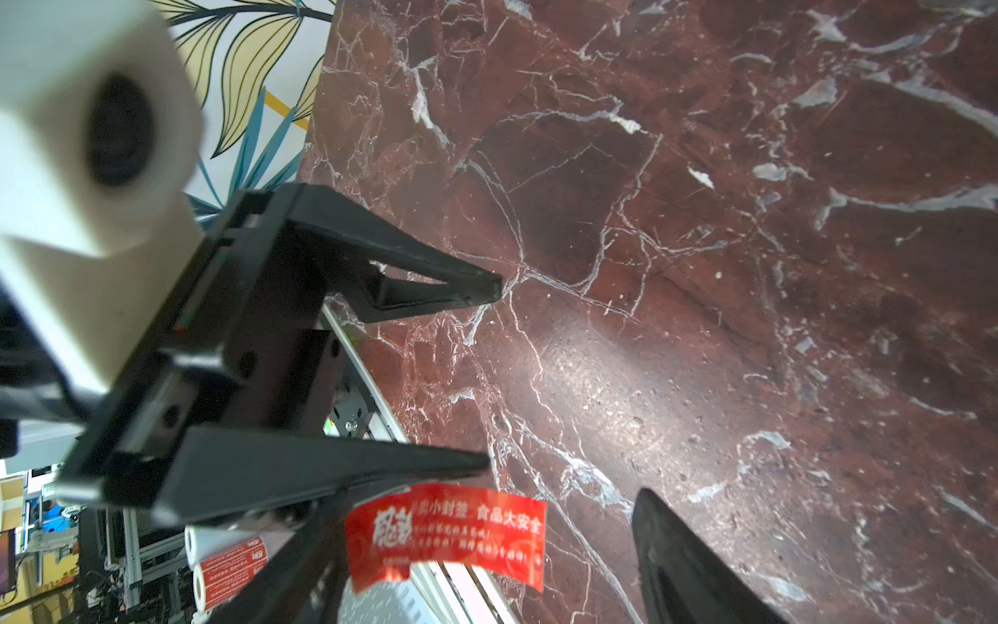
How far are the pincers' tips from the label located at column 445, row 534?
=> 1.7 centimeters.
